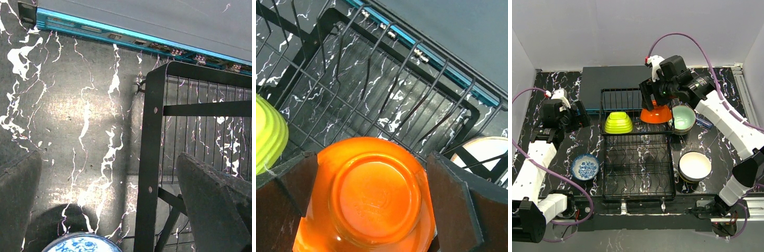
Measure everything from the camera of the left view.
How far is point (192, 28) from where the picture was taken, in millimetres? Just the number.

312

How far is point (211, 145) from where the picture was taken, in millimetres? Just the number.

377

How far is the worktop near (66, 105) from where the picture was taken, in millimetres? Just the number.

292

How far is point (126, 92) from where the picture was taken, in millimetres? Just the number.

323

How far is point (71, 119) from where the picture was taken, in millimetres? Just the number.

294

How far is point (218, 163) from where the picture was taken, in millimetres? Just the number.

381

